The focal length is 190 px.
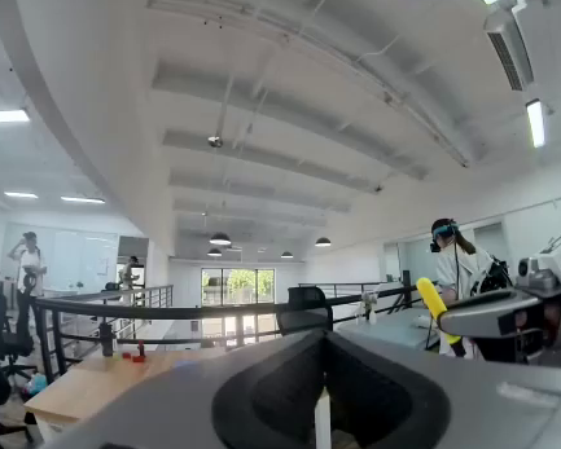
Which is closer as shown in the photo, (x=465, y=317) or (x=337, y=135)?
(x=465, y=317)

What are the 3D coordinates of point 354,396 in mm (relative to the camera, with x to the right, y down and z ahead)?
(30, 79, 66)

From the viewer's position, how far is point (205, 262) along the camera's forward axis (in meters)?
6.417

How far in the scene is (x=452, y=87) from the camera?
5.705 ft

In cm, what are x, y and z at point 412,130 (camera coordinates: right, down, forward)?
(228.4, -174.8, 282.7)

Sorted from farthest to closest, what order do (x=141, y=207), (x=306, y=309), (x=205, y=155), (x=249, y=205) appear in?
(x=249, y=205), (x=205, y=155), (x=141, y=207), (x=306, y=309)

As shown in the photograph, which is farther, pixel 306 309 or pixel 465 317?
pixel 306 309

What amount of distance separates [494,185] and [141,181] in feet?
22.223

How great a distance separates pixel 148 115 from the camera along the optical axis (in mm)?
2663

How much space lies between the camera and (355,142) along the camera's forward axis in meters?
3.338

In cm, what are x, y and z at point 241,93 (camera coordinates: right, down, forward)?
(-61.1, -188.2, 259.2)

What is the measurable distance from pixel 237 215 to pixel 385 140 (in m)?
4.700

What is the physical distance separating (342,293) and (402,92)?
533.0cm

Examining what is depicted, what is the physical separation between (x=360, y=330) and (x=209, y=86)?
344.9 cm

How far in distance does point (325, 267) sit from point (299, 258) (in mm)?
962

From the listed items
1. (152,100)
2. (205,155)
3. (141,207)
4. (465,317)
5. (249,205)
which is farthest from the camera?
(249,205)

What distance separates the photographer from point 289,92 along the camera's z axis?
2.562 m

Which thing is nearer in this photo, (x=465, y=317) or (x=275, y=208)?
(x=465, y=317)

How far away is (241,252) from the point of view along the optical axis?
6661 mm

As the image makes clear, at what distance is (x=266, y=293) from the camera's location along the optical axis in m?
6.131

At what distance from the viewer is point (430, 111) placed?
2.112 m

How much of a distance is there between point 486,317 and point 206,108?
3.728 metres

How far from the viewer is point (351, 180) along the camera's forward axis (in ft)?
16.297
